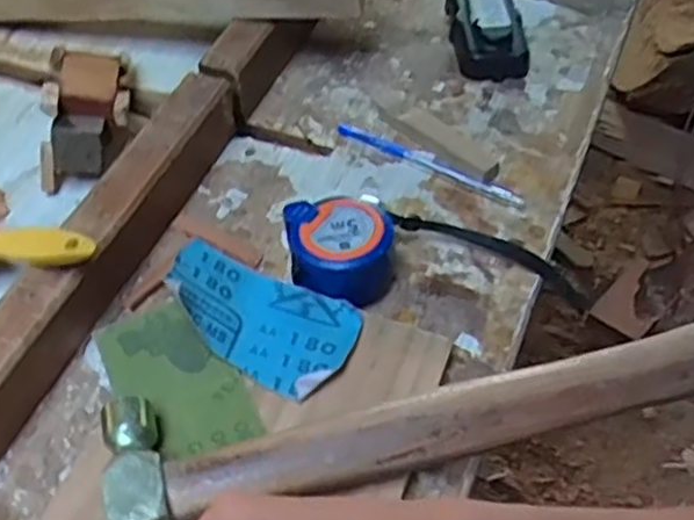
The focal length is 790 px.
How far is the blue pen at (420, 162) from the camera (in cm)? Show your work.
Edge pixels: (338, 125), (524, 203)
Real span parallel to the image plane: about 13.7 cm
Span in the image = sqrt((524 - 338)^2 + (203 - 125)^2) = 202 px
Depth = focal length * real span / span in the image = 790 * 13.7 / 202 = 53.6 cm
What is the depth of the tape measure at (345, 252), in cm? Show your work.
Edge pixels: (285, 235), (395, 235)
Real span parallel to the image plane: about 6.5 cm
Span in the image = 395 - 285 = 110 px
Depth = focal length * real span / span in the image = 790 * 6.5 / 110 = 46.7 cm
